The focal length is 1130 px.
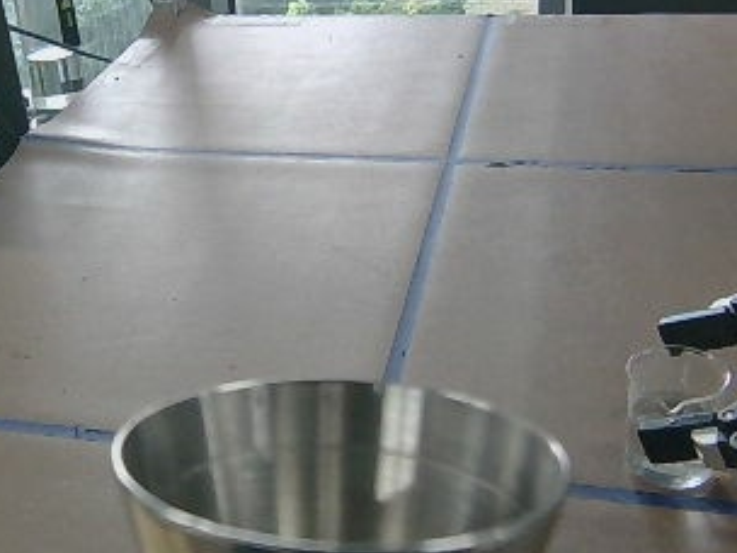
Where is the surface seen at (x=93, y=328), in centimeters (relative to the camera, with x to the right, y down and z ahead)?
(-18.7, 3.6, 75.3)

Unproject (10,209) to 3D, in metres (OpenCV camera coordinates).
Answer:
(-0.298, -0.056, 0.915)

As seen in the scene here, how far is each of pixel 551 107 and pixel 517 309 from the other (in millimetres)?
349

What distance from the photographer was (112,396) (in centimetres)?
68.4

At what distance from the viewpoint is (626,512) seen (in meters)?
0.589

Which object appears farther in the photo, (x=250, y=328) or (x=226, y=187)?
(x=226, y=187)

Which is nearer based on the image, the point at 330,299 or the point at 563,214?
the point at 330,299

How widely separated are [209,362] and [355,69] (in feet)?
1.754

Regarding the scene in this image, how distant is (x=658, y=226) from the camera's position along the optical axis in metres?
0.848

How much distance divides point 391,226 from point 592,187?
0.544ft

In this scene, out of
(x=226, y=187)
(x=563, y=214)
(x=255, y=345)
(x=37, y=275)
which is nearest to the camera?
(x=255, y=345)

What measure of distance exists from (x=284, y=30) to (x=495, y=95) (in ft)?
1.045

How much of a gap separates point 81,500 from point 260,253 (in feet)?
0.926

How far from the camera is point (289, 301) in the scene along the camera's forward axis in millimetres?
774

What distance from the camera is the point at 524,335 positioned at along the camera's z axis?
0.731m

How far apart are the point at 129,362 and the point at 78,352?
0.124 ft

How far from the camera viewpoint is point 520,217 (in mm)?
871

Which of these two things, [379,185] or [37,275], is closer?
[37,275]

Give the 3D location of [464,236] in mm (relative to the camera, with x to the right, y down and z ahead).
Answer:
(70, -30, 848)

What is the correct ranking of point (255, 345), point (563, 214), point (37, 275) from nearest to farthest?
1. point (255, 345)
2. point (37, 275)
3. point (563, 214)

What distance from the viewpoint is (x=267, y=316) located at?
2.491 ft

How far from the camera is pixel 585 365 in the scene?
27.66 inches

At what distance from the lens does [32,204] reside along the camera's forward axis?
3.014 ft
